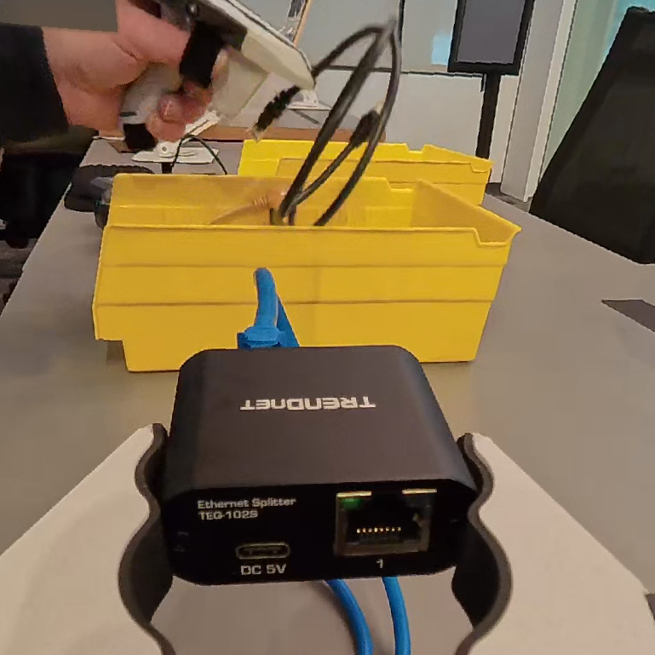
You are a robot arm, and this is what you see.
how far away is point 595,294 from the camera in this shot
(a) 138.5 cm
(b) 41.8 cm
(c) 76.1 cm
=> c
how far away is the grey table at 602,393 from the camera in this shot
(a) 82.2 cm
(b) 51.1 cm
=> b
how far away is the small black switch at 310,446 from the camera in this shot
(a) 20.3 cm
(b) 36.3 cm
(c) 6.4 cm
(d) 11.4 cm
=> d
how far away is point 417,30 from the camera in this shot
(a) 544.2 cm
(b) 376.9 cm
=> a
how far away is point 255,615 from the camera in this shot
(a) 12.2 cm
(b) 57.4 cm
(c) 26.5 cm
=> c
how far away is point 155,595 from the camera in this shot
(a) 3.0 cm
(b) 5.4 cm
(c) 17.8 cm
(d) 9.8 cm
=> d
